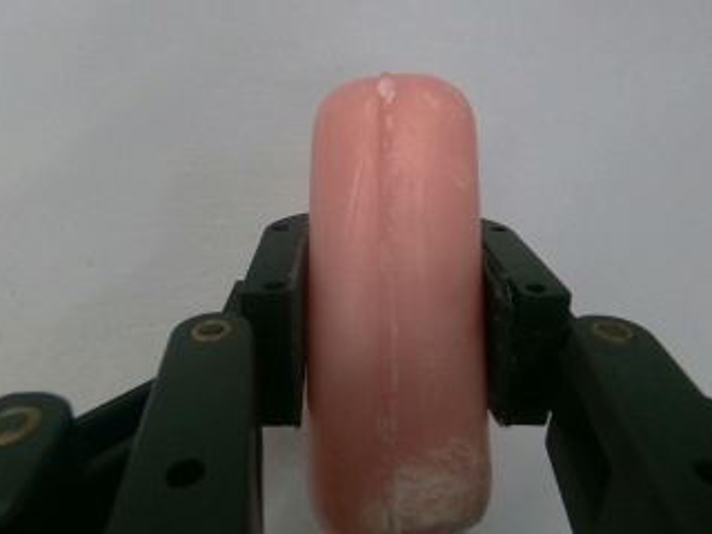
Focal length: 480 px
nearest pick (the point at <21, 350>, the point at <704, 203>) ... the point at <21, 350>
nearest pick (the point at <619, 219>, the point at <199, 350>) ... the point at <199, 350>
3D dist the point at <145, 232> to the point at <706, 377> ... 160 millimetres
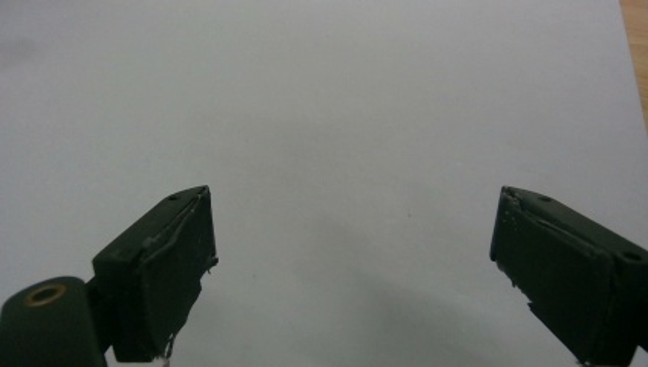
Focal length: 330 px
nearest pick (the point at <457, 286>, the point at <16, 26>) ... the point at <457, 286>
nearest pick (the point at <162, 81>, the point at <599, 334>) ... the point at <599, 334>
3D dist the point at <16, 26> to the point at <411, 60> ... 264 millimetres
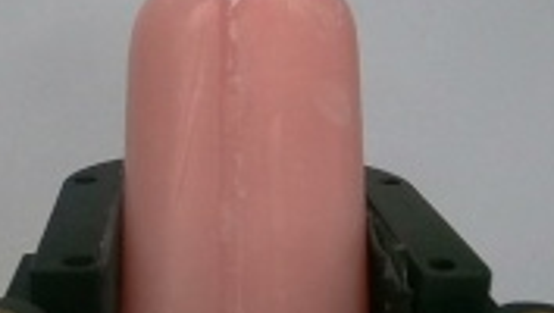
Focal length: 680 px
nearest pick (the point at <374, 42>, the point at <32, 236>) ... the point at <32, 236>
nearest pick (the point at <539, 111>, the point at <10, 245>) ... the point at <10, 245>
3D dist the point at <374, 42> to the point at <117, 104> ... 89 millimetres
